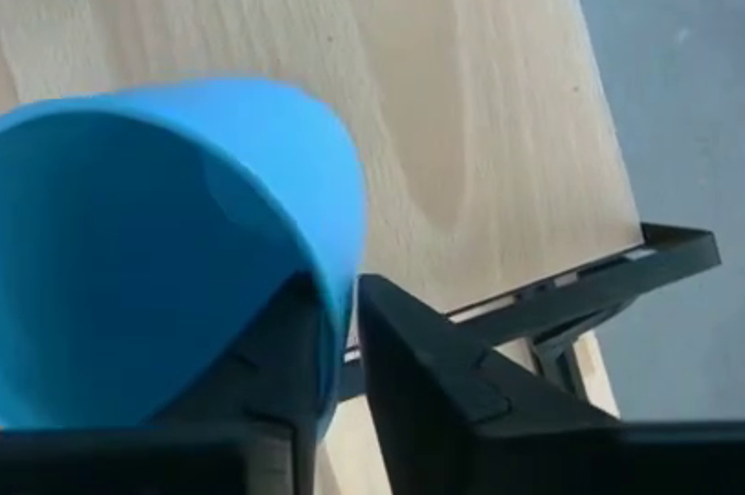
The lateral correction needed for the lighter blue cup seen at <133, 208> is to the left.
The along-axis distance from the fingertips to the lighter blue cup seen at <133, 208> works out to 3.6 centimeters.
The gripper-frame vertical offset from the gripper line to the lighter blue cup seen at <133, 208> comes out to 0.3 centimeters up.
